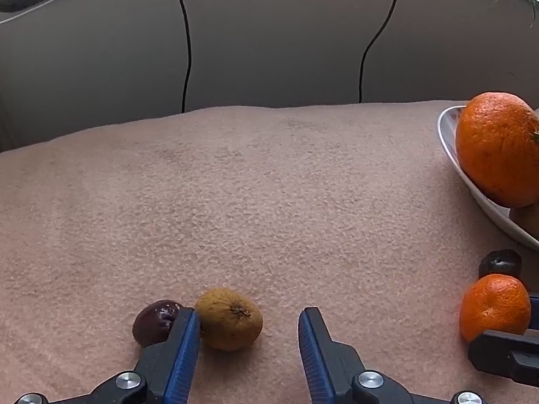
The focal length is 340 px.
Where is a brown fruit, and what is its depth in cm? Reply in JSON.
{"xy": [230, 320], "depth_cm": 12.2}
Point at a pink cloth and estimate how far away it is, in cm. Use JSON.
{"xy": [21, 268], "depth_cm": 15.2}
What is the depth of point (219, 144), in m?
0.224
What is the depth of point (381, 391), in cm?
7.1
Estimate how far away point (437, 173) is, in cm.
21.8
